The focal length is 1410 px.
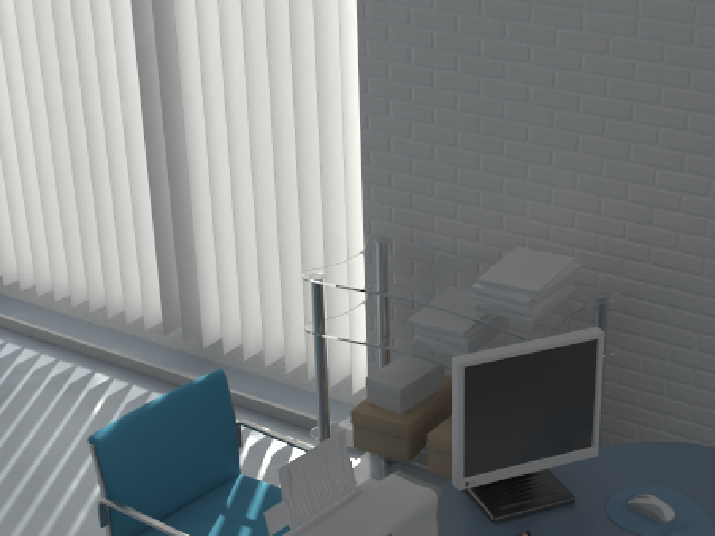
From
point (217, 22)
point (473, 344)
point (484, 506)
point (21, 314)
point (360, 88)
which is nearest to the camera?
point (484, 506)

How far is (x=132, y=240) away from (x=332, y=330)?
57.9 inches

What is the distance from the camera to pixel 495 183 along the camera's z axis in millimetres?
4323

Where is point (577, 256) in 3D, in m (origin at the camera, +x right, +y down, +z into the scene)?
(0.67, -0.04, 4.24)

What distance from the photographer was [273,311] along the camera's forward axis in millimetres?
5211

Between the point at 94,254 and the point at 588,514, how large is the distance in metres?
3.00

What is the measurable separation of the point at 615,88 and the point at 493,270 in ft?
2.03

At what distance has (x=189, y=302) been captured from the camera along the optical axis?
17.8 ft

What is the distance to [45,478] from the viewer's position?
4881 mm

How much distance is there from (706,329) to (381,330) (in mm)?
985

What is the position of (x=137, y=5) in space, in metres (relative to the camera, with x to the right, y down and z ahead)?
(-0.77, -0.92, 5.02)

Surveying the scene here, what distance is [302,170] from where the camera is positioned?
483cm

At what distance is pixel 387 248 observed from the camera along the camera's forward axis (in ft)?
14.7

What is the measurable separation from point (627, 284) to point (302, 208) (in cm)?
125

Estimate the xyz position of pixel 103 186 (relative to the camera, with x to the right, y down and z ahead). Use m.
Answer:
(-0.98, -0.31, 5.50)

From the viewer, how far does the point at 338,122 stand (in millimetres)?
4780

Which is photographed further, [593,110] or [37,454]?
[37,454]

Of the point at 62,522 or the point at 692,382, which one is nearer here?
the point at 692,382

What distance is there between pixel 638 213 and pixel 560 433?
107 cm

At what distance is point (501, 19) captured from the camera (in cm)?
412

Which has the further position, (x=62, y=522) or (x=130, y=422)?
(x=62, y=522)

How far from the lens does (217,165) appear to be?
5.09 m

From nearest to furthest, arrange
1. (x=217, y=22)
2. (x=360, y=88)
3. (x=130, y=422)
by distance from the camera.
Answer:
(x=130, y=422), (x=360, y=88), (x=217, y=22)
